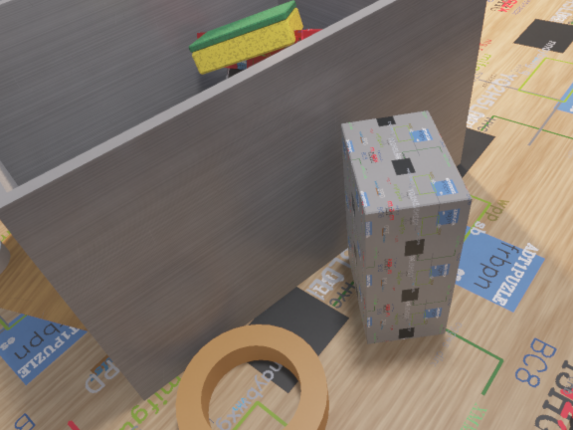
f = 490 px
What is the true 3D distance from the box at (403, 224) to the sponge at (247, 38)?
22.6 centimeters.
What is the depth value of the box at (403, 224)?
30.3 centimeters.
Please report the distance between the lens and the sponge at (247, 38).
42.4 centimeters.
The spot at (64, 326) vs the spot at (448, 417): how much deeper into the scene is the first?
10.1 centimeters.
